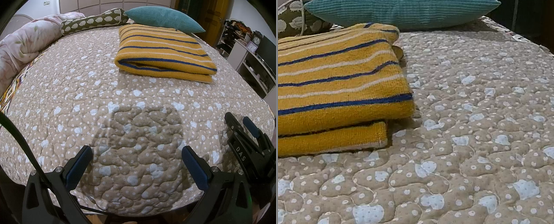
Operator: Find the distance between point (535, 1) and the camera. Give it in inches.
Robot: The depth is 128.0 inches.
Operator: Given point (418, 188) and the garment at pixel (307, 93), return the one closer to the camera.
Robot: Point (418, 188).
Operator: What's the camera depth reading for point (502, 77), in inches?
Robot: Estimated at 12.7 inches.
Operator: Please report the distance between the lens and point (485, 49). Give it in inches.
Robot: It's roughly 17.3 inches from the lens.
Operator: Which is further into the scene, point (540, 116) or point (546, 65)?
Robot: Point (546, 65), I'd say.
